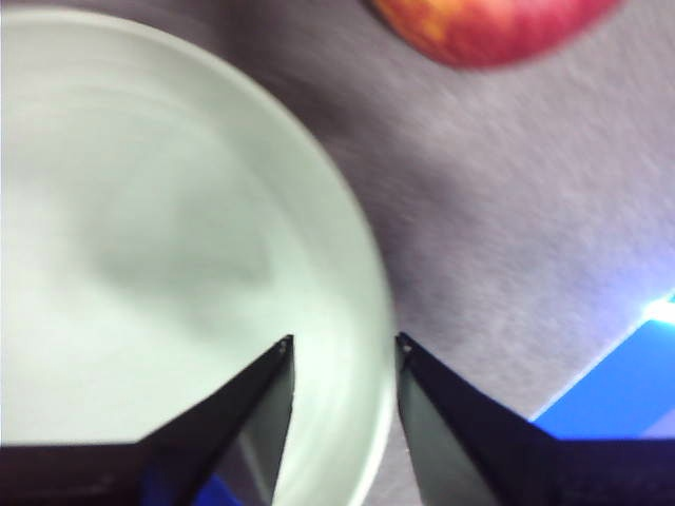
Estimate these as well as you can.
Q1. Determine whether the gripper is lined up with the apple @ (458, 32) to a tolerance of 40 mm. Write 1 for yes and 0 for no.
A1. 0

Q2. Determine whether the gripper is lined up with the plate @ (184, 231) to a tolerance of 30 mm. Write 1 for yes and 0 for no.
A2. 0

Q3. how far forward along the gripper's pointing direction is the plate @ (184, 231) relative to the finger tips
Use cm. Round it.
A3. 4 cm

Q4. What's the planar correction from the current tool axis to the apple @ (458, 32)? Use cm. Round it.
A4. right 3 cm / up 8 cm

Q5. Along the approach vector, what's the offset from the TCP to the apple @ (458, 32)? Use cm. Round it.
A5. 1 cm

